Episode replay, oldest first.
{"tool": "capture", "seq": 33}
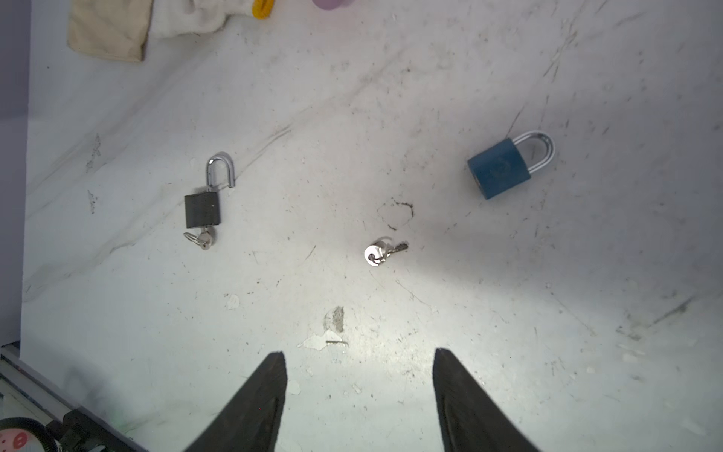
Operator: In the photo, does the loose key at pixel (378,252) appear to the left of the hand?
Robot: No.
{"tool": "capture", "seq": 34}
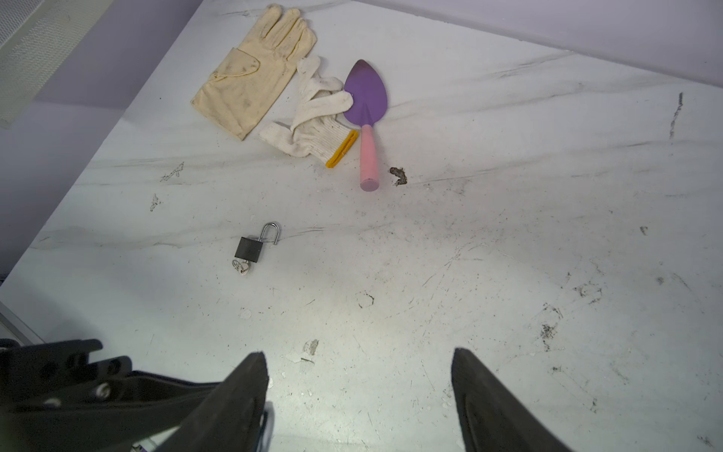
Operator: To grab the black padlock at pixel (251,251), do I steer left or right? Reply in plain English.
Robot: The black padlock at pixel (251,251)? left.
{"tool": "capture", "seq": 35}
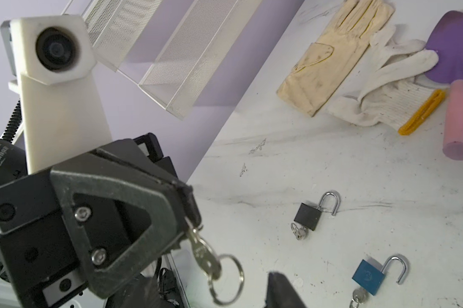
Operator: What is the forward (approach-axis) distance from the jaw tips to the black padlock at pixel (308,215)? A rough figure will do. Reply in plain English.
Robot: It's 0.25 m.
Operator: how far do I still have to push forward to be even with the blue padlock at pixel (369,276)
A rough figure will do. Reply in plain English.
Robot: Estimated 0.14 m.
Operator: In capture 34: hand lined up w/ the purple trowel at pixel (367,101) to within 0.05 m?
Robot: No.
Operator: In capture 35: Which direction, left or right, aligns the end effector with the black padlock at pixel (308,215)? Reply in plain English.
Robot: It's right for the black padlock at pixel (308,215).
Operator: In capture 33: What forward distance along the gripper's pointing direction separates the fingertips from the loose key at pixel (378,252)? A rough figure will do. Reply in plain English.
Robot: Approx. 0.09 m.
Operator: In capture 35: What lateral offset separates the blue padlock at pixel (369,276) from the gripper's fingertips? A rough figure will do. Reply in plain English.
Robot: That's 0.18 m to the right.
